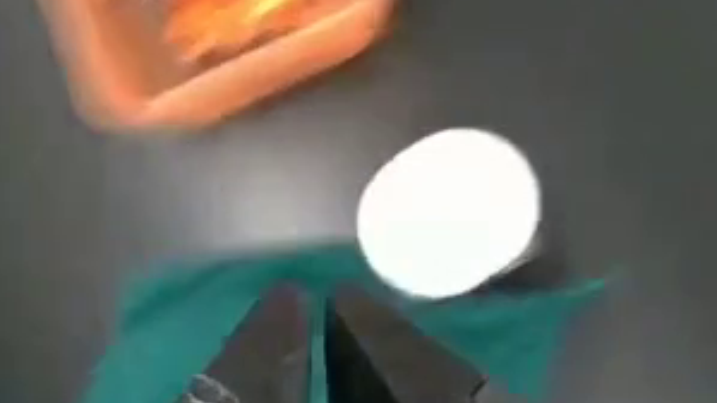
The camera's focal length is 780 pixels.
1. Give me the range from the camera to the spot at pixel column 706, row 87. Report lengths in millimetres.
338 millimetres
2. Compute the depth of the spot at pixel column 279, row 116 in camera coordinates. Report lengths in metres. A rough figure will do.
0.36 metres
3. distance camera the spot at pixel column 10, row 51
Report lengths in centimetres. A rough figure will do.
39 centimetres
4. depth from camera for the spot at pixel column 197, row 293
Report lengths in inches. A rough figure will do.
13 inches
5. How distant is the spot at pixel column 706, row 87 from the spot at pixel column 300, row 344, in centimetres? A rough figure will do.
30 centimetres
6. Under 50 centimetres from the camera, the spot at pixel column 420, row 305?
yes
